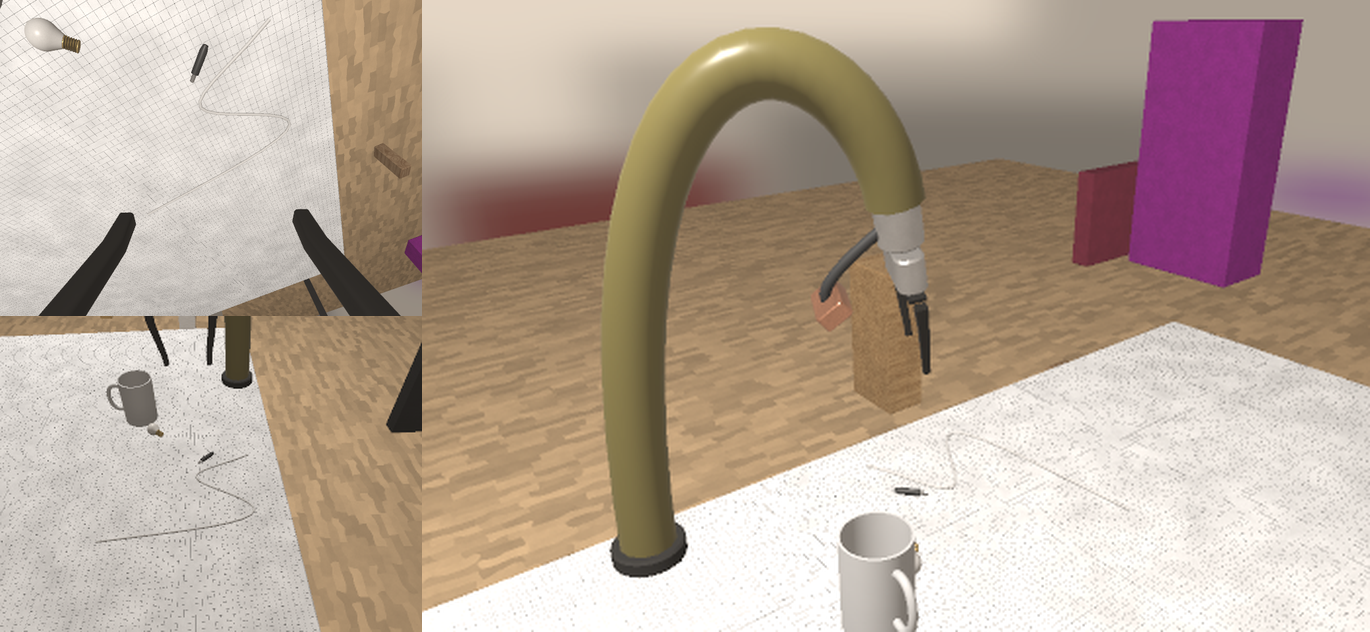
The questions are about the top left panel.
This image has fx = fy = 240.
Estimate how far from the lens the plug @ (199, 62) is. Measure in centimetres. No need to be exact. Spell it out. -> Twenty-eight centimetres.
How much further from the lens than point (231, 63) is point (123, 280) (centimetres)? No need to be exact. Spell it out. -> Thirty centimetres.
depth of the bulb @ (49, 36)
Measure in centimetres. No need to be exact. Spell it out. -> Twenty-two centimetres.
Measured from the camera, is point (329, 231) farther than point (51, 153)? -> Yes.
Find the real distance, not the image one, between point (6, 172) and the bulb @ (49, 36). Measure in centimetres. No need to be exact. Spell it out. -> Twenty-three centimetres.
